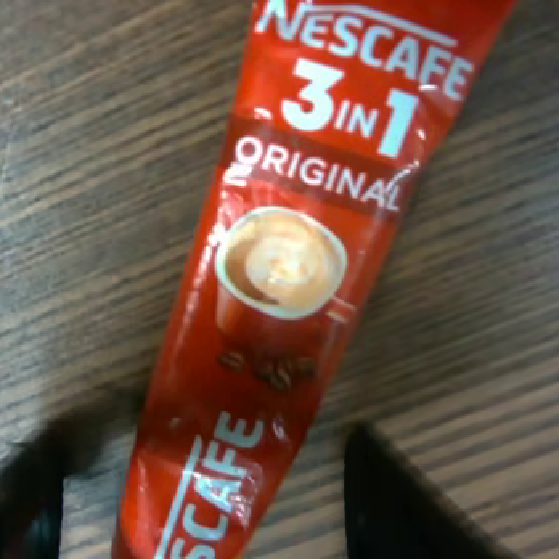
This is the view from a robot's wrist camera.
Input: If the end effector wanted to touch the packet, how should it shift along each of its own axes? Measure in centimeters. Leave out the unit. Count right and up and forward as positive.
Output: [2.1, 6.9, 0.3]
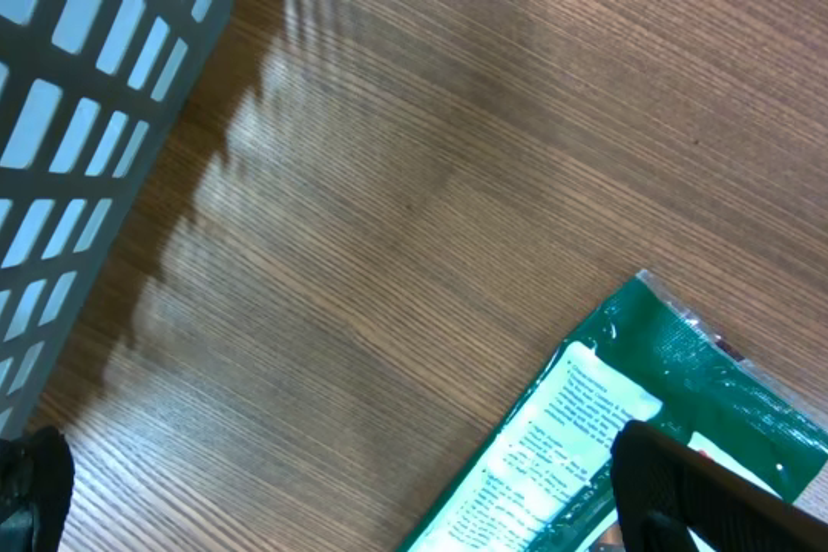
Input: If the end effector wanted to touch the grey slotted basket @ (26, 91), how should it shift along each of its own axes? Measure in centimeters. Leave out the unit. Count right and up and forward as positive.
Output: [-9.3, 5.8, 7.8]
